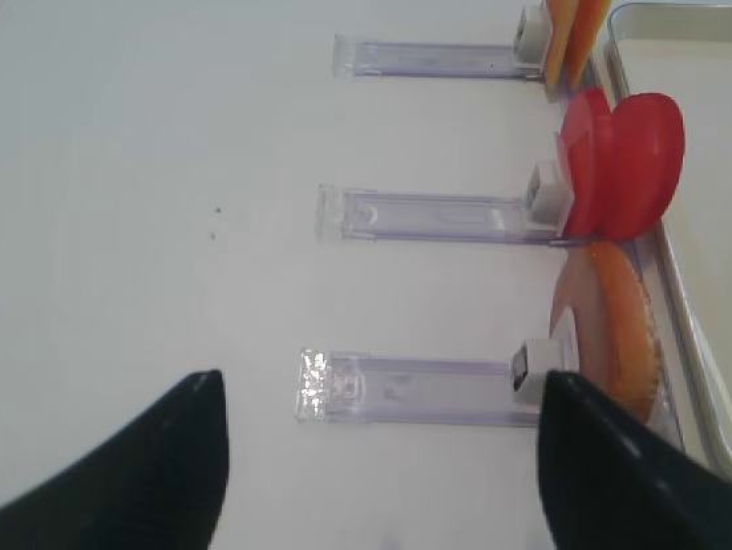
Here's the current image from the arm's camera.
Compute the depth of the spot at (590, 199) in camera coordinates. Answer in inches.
13.1 inches

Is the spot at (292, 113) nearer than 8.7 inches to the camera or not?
No

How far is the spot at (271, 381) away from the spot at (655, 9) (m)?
0.399 meters

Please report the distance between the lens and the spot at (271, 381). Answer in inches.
13.3 inches

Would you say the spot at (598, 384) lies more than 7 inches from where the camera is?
Yes

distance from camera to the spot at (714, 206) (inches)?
15.7 inches

